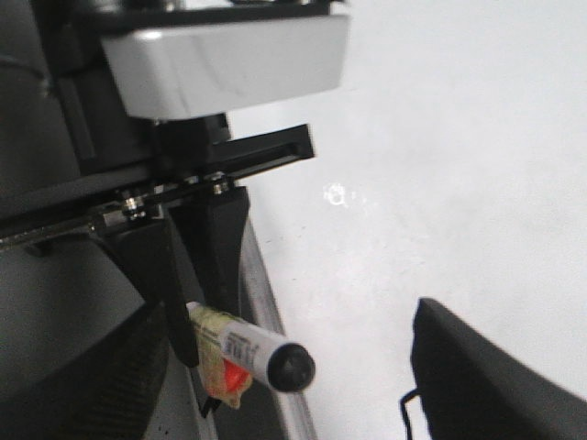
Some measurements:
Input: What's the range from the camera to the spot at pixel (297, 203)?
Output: 37.8 cm
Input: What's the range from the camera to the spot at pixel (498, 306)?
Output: 28.2 cm
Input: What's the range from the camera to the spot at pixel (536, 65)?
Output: 32.9 cm
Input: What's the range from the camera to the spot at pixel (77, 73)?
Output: 16.2 cm
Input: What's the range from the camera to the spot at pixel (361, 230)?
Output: 34.2 cm
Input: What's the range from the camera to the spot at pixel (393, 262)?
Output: 32.2 cm
